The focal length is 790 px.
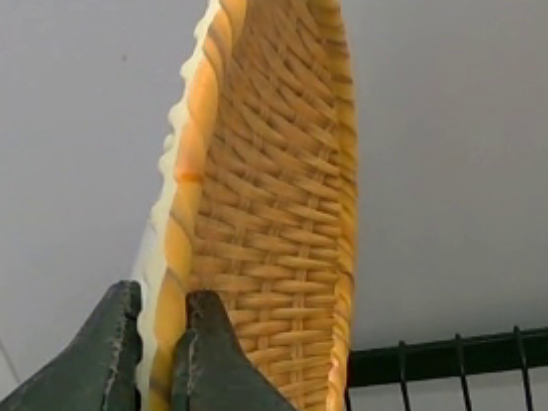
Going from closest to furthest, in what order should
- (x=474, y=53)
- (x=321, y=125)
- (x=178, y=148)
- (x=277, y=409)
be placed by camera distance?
(x=277, y=409) → (x=178, y=148) → (x=321, y=125) → (x=474, y=53)

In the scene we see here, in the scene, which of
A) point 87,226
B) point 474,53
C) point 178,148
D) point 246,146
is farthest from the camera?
point 87,226

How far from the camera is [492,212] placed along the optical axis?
1.040 ft

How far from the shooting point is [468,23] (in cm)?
28.5

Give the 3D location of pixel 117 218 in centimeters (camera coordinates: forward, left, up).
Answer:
(32.7, 6.6, -0.5)

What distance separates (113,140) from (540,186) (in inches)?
6.53

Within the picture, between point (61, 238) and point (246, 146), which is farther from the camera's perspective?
point (61, 238)

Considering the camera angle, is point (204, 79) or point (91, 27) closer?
point (204, 79)

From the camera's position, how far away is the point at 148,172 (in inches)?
12.51

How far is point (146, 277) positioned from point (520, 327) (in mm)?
253

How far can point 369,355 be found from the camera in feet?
1.123

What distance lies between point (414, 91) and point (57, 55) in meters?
0.135

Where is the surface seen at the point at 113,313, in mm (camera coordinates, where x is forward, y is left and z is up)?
(125, 26, -17)

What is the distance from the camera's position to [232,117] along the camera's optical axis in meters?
0.182

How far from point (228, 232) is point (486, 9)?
0.477ft

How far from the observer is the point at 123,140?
12.29 inches

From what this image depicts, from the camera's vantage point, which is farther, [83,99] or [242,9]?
[83,99]

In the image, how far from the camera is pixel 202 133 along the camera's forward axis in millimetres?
129

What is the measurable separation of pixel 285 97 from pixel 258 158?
0.019 m

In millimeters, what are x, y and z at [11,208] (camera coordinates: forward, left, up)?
(327, 112, -1)

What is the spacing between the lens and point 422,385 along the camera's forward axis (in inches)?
13.87

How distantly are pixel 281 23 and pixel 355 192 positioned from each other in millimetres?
77

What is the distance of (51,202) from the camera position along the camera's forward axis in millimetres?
325
